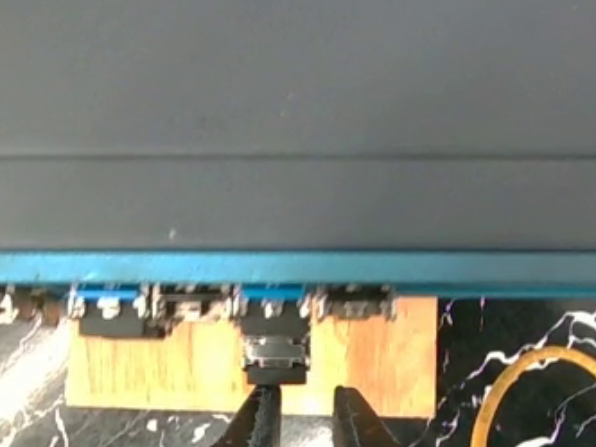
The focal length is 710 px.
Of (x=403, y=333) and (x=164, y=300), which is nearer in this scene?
(x=164, y=300)

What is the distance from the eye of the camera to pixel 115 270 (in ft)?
0.380

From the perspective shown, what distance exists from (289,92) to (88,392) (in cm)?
34.8

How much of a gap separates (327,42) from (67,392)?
1.177ft

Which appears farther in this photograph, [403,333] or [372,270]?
[403,333]

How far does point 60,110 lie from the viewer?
12.1 cm

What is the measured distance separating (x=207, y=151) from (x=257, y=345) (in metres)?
0.036

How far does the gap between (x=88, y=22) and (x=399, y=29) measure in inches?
2.07

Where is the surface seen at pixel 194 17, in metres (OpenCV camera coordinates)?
(-0.017, -0.035, 0.124)

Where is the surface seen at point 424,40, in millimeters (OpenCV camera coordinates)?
(21, -31, 123)

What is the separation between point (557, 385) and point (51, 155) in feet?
1.185

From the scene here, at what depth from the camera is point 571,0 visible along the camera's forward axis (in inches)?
4.87

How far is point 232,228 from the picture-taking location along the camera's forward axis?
0.116 m

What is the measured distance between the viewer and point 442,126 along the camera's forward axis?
11.9 cm

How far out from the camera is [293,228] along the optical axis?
0.382ft

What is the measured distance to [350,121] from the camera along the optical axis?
0.393 ft

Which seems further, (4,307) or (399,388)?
(399,388)

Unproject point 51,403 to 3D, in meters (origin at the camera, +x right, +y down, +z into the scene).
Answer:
(-0.155, 0.113, 0.435)

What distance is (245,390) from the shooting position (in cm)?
41.0

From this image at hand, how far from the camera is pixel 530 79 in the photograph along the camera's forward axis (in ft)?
0.397
